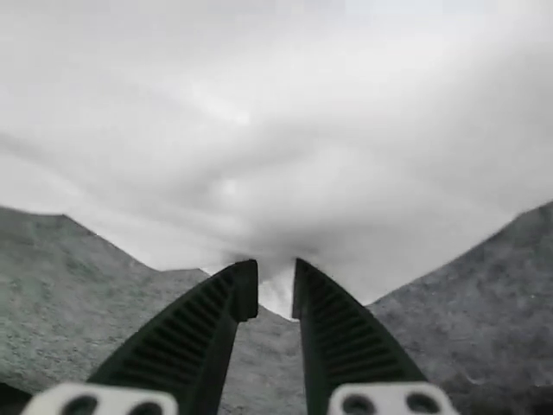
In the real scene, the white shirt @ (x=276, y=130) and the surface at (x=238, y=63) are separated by 1.9 centimeters, point to point.
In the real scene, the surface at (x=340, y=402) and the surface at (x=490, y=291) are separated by 8.9 centimeters, point to point.
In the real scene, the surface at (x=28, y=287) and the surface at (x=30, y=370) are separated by 7.8 centimeters, point to point.
